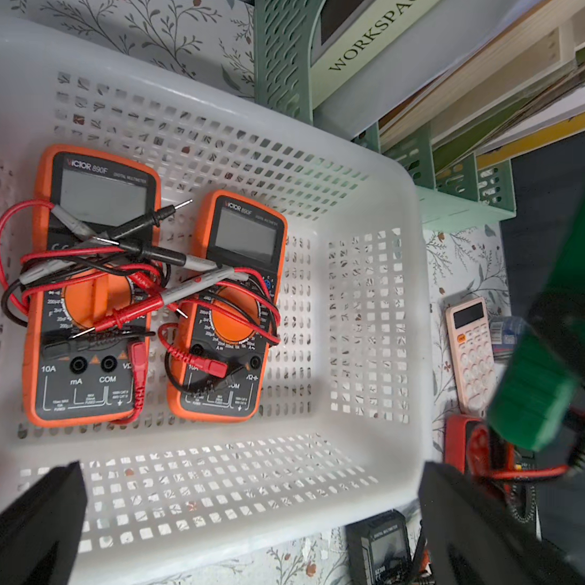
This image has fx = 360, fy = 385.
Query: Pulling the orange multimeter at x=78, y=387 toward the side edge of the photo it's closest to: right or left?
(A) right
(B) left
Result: (B)
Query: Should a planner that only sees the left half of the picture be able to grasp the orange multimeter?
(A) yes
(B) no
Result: (A)
